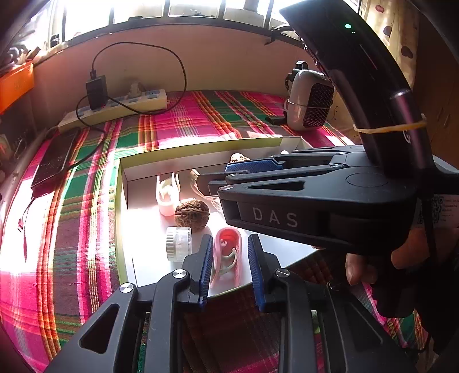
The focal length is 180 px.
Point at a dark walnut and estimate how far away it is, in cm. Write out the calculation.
Pixel: (192, 213)
Endpoints: (176, 207), (207, 220)
Size in pixels = √((207 - 176)² + (220 - 207)²) = 34 px
Physical size ≈ 2.9 cm
Depth = focal length × physical size / size in pixels = 180 × 2.9 / 34 = 15.4 cm
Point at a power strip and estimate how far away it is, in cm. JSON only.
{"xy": [152, 100], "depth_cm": 29.2}
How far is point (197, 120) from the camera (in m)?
0.294
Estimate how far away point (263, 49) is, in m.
0.378
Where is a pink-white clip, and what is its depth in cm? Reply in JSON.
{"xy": [228, 240], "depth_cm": 13.8}
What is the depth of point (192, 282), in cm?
7.5
